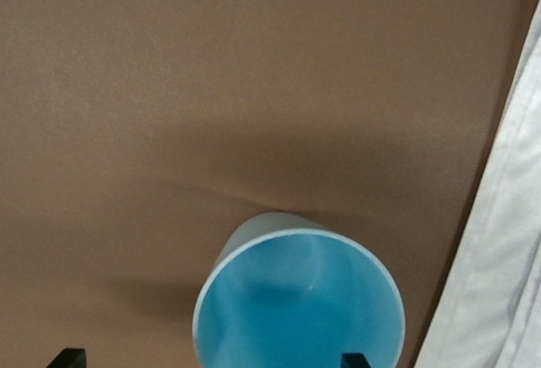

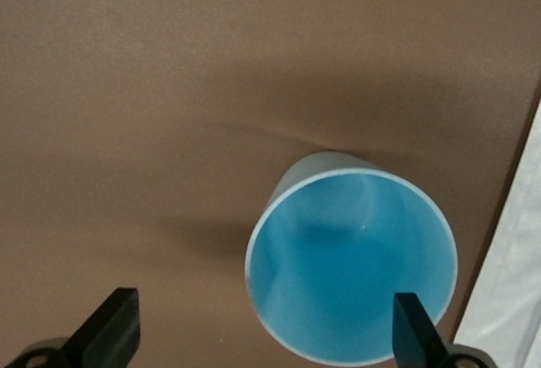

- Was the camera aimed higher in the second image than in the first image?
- No.
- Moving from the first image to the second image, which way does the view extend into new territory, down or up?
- Down.
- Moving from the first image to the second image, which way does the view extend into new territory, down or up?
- Down.
